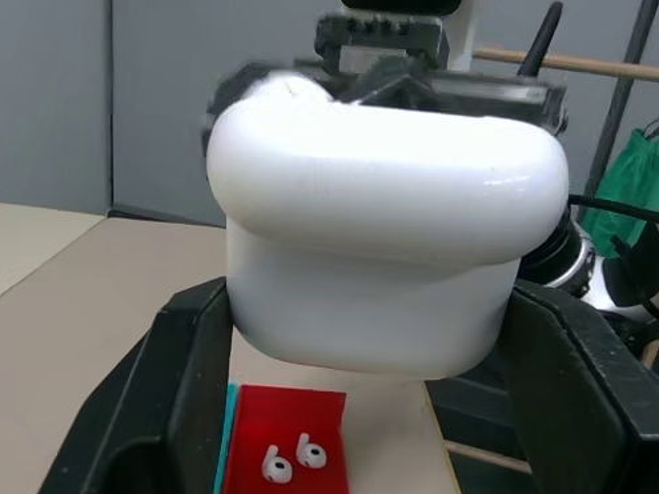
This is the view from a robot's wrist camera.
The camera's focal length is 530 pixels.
Operator: What distance separates the case from the camera?
Robot: 2.9 inches
Operator: How broad is the case?
Robot: 1.9 inches
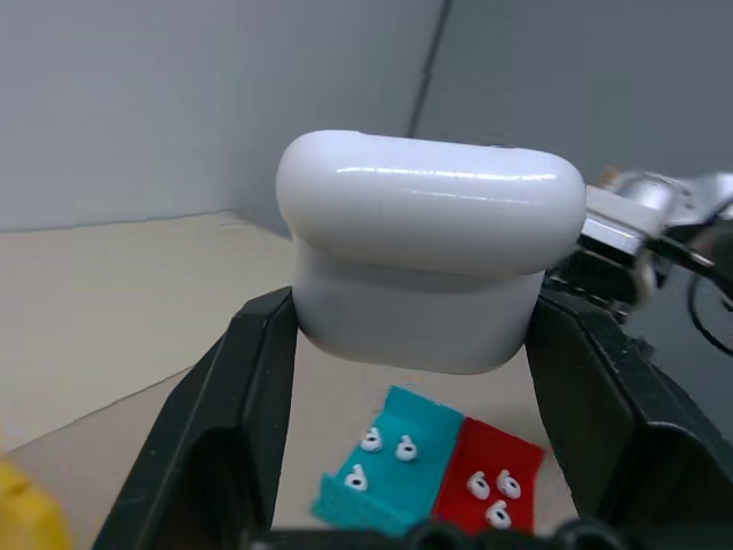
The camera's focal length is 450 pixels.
Operator: What distance separates the case from the camera?
Robot: 3.1 inches
